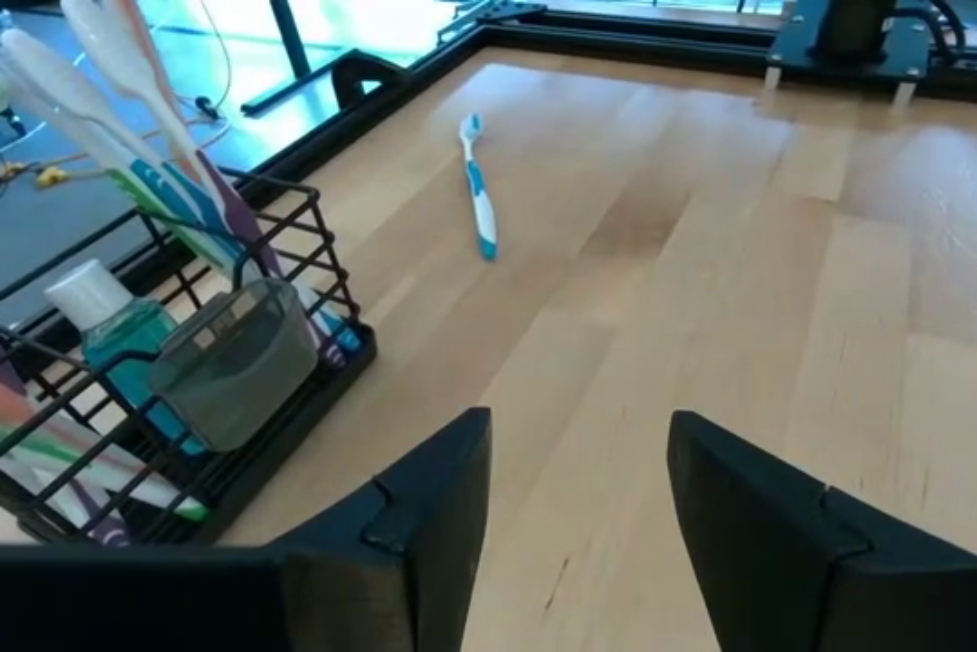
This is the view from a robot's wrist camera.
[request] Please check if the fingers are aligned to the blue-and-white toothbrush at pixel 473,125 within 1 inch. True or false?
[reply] false
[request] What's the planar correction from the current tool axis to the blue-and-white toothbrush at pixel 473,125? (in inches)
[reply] 2.1 inches to the left, 2.0 inches up
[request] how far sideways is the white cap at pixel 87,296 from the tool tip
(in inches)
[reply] 7.2 inches to the left
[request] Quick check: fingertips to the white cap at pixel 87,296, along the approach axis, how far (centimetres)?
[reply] 12.3 centimetres
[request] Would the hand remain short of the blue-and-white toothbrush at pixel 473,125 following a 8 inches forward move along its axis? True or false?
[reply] true
